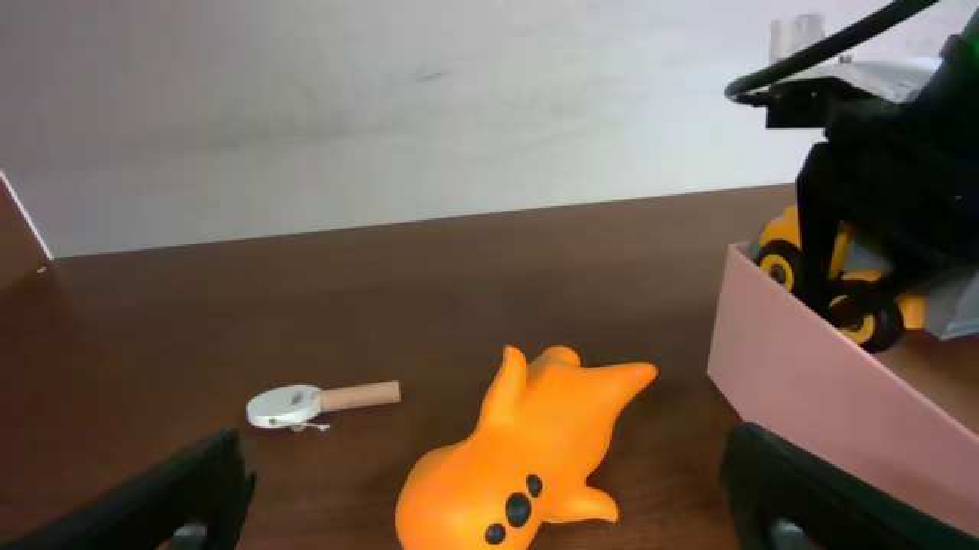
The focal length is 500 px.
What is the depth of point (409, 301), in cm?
46.2
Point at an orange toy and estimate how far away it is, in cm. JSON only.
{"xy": [494, 483], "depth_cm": 21.4}
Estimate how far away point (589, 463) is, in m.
0.26
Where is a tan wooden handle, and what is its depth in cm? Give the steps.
Position in the image: (372, 394)
Edge pixels: (320, 401), (399, 391)
Span in pixels = √((399 − 320)² + (401 − 391)²) = 80 px
Physical span ≈ 5.3 cm
Depth = focal length × physical span / span in pixels = 500 × 5.3 / 80 = 33.1 cm
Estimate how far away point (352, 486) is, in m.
0.29
